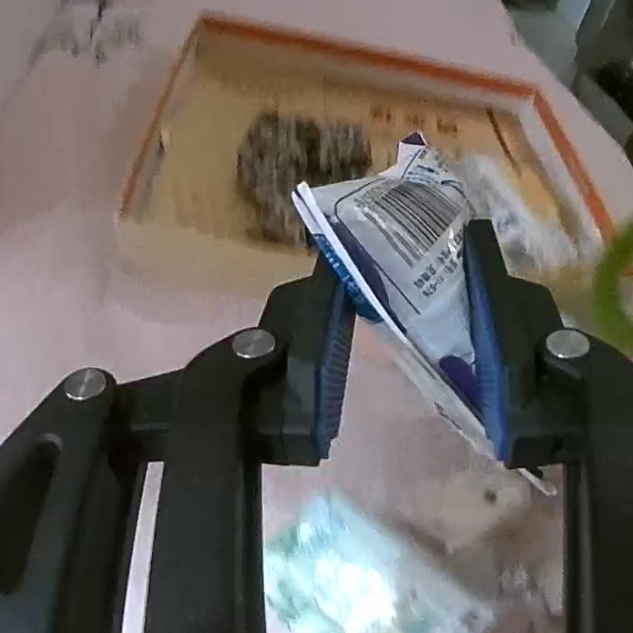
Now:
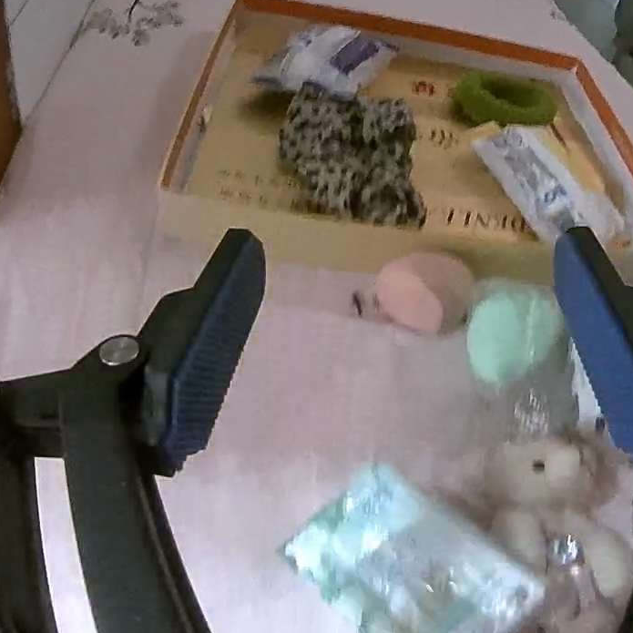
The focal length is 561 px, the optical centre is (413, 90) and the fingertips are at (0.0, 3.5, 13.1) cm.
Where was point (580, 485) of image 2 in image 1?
[530, 516]
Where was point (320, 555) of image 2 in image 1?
[277, 580]
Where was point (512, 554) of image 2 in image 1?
[465, 580]
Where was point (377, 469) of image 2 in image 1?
[330, 496]
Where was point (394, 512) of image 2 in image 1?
[347, 538]
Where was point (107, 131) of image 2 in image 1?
[66, 153]
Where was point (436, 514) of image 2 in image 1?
[390, 540]
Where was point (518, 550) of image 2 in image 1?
[472, 577]
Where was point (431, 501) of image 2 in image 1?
[384, 528]
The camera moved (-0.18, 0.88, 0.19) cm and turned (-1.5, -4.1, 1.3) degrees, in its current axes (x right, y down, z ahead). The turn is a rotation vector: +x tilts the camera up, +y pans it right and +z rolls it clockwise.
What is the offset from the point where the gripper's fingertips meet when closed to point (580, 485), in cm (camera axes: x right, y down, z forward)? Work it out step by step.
In image 1: (530, 516)
Lens distortion: too large to triangulate
Depth ≈ 16.8 cm
Right of the camera ≈ 6.4 cm
Down from the camera ≈ 15.1 cm
Offset = (right, down, depth) − fingertips = (6.4, 15.1, 16.8) − (0.0, 3.5, 13.1) = (6.4, 11.6, 3.7) cm
If I closed now, would that point be between the fingertips? no
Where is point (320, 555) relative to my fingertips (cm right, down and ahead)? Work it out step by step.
In image 1: (277, 580)
Lens distortion: too large to triangulate
Depth ≈ 13.2 cm
Right of the camera ≈ -3.0 cm
Down from the camera ≈ 14.9 cm
Offset = (right, down, depth) − fingertips = (-3.0, 14.9, 13.2) − (0.0, 3.5, 13.1) = (-3.0, 11.4, 0.1) cm
If I closed now, would that point be between the fingertips? no
